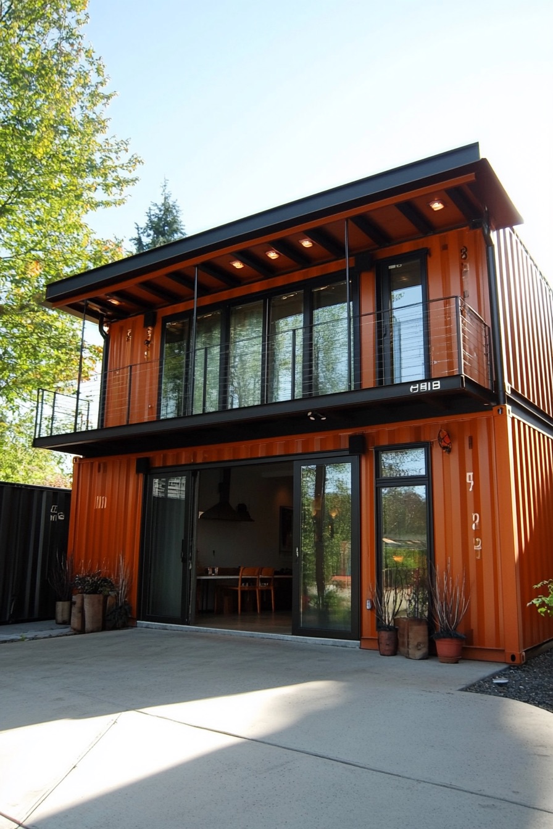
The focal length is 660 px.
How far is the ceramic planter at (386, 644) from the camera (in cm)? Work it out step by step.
Edges: (387, 629), (387, 656)
Actual size ≈ 30.6 cm
Size in the image = 656 - 629 = 27 px
Depth = focal length · actual size / size in the image = 660 · 30.6 / 27 = 748.0 cm
